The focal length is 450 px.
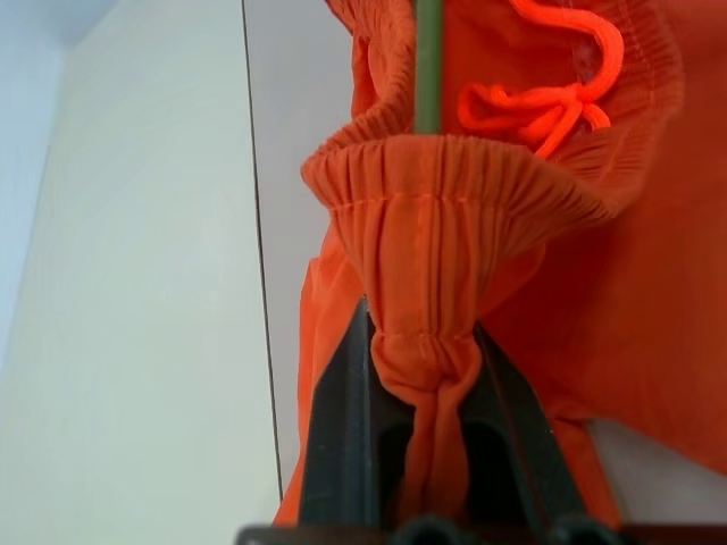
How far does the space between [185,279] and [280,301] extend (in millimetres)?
112

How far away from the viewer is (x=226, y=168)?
369mm

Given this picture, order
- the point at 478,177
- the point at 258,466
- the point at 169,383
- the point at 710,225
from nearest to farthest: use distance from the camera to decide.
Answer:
the point at 478,177
the point at 710,225
the point at 258,466
the point at 169,383

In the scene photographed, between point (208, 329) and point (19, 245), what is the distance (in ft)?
1.24

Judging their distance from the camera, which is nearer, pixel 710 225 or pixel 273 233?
pixel 710 225

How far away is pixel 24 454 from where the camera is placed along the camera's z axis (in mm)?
437

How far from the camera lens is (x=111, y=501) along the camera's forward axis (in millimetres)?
335

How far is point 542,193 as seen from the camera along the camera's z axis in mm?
63

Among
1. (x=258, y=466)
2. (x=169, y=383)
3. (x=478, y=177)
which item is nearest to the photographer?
(x=478, y=177)

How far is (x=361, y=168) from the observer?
0.06 meters

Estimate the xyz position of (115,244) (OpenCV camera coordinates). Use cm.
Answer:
(-24.7, -3.0, 44.5)

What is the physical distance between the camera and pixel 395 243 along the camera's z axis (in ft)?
0.20

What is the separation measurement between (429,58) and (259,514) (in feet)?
0.84

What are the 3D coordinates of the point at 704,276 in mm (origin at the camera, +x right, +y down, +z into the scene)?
(116, 1, 150)

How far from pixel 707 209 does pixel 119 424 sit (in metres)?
0.40

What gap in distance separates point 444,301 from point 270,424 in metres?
0.23

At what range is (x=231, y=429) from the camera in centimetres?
28.3

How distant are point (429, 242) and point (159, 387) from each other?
1.100ft

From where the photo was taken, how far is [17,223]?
1.794 ft

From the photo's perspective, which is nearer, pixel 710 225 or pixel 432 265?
pixel 432 265

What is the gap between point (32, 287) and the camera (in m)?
0.54

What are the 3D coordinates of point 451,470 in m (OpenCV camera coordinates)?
(0.012, 0.027, 0.060)

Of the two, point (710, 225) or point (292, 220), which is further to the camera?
point (292, 220)
